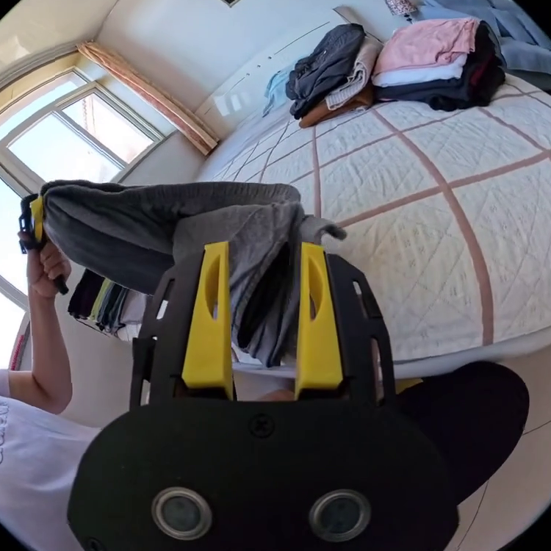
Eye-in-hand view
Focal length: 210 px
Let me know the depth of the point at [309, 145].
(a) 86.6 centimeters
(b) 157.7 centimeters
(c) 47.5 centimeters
c
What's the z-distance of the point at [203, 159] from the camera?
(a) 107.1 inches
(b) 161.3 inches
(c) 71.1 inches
c
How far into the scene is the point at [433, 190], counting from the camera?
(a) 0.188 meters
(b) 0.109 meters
a
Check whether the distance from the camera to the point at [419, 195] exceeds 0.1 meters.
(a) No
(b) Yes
b
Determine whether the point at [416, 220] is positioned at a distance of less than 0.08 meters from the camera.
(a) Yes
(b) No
b
